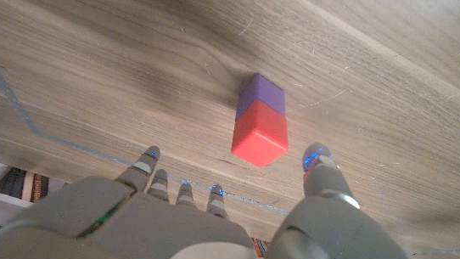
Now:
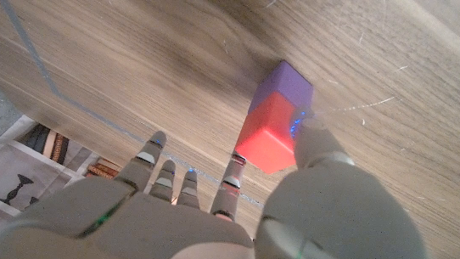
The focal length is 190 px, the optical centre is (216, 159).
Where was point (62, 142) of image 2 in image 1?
[41, 182]
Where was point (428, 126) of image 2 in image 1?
[373, 107]
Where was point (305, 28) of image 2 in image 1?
[270, 47]
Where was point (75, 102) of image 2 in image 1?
[57, 138]
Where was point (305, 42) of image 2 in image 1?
[273, 58]
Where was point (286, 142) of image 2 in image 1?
[274, 139]
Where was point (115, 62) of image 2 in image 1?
[102, 94]
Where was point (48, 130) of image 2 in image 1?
[24, 172]
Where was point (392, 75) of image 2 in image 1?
[340, 74]
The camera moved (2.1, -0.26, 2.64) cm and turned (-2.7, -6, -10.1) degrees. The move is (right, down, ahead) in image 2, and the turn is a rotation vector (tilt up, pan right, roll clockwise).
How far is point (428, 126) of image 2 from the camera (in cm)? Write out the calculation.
Match in image 1: (373, 107)
Lens distortion: small
Corrected for the turn = (373, 107) rotated by (2.7, 6, 10.1) degrees = (421, 125)
Parallax in x = 421 - 428 = -7 px, too small to triangulate
Depth ≈ 17.1 cm
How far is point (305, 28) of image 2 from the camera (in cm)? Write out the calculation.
Match in image 1: (270, 47)
Lens distortion: small, but non-square pixels can throw off triangulation
Depth ≈ 15.0 cm
